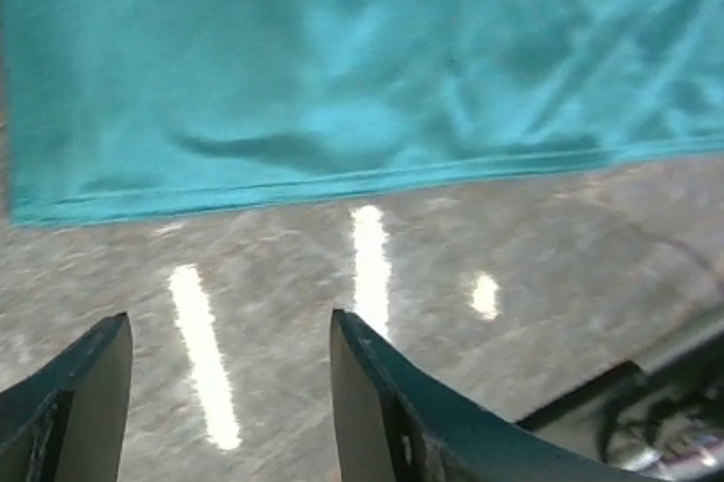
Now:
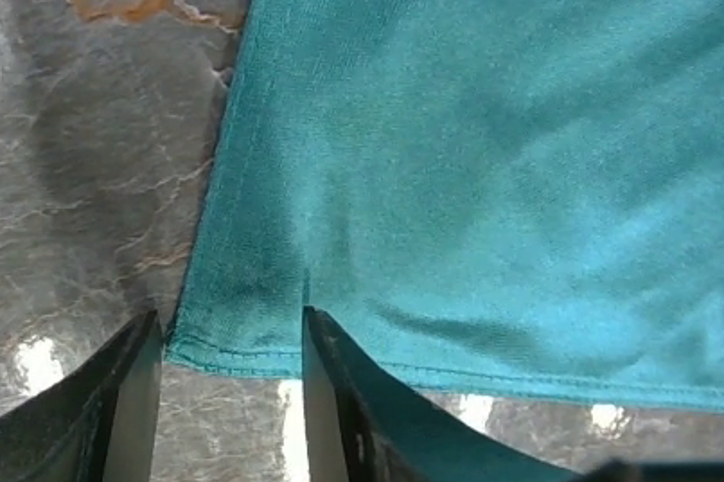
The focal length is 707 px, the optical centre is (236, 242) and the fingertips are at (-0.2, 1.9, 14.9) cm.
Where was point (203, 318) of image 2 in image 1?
[33, 176]
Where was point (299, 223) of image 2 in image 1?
[88, 73]
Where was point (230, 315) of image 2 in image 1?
[55, 167]
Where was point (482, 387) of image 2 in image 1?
[290, 195]
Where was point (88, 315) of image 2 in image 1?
out of view
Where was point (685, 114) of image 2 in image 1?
out of view
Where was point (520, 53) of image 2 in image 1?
out of view
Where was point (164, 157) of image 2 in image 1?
out of view
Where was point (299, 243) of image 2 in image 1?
[93, 91]
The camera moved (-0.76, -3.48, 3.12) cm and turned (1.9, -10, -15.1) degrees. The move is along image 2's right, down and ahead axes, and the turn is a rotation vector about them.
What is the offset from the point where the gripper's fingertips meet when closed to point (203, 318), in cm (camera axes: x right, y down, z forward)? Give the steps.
Same point in image 1: (33, 176)
Lens distortion: small
With the camera's turn undone = (33, 176) rotated by (-1.9, 10, 15.1) degrees = (181, 168)
Disparity in y = 168 − 318 = -150 px
Pixels from centre = 168 − 242 = -74 px
Depth = (focal length × move down − pixels from centre × move ahead) / disparity = (707 × (-3.48) − (-74) × 3.12) / (-150) = (-2460.36 − (-230.88)) / (-150) = -2229.48 / (-150) = 14.9 cm
Right of the camera = (x − centre x) × depth / focal length = (203 − 236) × 14.9 / 707 = -0.7 cm
Down from the camera = (y − centre y) × depth / focal length = (318 − 242) × 14.9 / 707 = 1.6 cm
Offset = (right, down, depth) − fingertips = (-0.7, 1.6, 14.9) − (-0.2, 1.9, 14.9) = (-0.5, -0.3, 0.0) cm
Between the fingers? yes
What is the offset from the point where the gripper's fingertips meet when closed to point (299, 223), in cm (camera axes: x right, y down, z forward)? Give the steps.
Same point in image 1: (88, 73)
Lens distortion: small
With the camera's turn undone = (88, 73) rotated by (-1.9, 10, 15.1) degrees = (257, 84)
Disparity in y = 84 − 223 = -139 px
Pixels from centre = 84 − 242 = -158 px
Depth = (focal length × move down − pixels from centre × move ahead) / disparity = (707 × (-3.48) − (-158) × 3.12) / (-139) = (-2460.36 − (-492.96)) / (-139) = -1967.4 / (-139) = 14.2 cm
Right of the camera = (x − centre x) × depth / focal length = (299 − 236) × 14.2 / 707 = 1.3 cm
Down from the camera = (y − centre y) × depth / focal length = (223 − 242) × 14.2 / 707 = -0.4 cm
Offset = (right, down, depth) − fingertips = (1.3, -0.4, 14.2) − (-0.2, 1.9, 14.9) = (1.5, -2.3, -0.7) cm
Between the fingers? no
